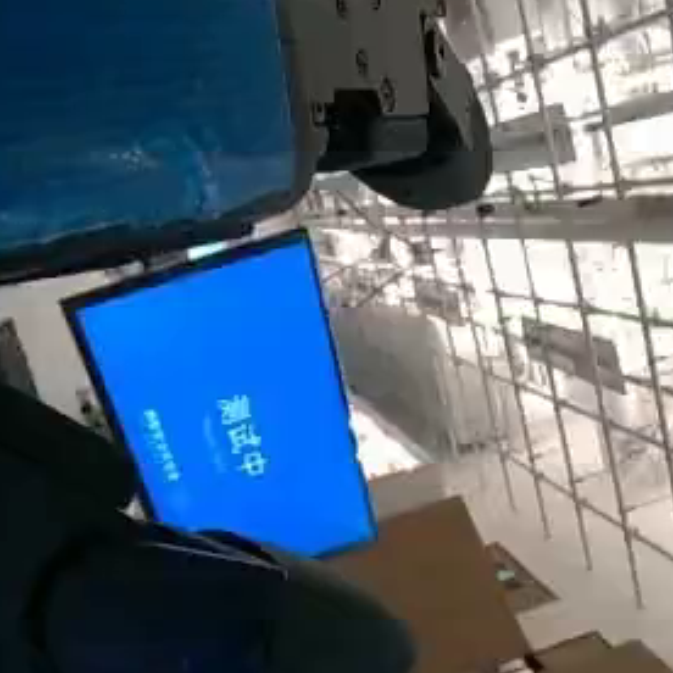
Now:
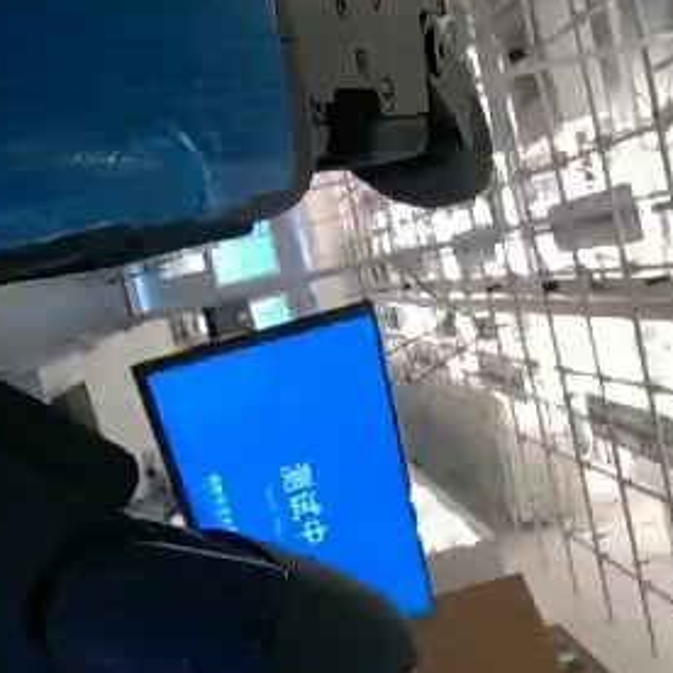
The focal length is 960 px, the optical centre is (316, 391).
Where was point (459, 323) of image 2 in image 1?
[394, 248]
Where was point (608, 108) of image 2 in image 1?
[540, 26]
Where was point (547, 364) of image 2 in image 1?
[482, 288]
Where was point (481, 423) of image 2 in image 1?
[418, 348]
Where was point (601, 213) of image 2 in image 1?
[534, 134]
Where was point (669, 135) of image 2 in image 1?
[601, 53]
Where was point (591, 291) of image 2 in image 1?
[525, 213]
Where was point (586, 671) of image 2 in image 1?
[523, 587]
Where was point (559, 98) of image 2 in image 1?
[491, 16]
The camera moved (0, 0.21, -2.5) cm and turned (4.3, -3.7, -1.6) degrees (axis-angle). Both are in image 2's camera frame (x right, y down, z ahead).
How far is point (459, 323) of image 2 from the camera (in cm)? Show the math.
Same point in image 1: (394, 248)
Lens distortion: small
Corrected for the turn = (394, 248) rotated by (-4.3, 3.7, 1.6) degrees = (459, 323)
Disparity in x = 459 - 459 = 0 px, too small to triangulate
Depth: about 614.9 cm
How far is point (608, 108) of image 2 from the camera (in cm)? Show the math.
Same point in image 1: (540, 26)
Lens distortion: small
Corrected for the turn = (540, 26) rotated by (-4.3, 3.7, 1.6) degrees = (609, 108)
Disparity in x = 609 - 608 = 1 px, too small to triangulate
Depth: about 428.6 cm
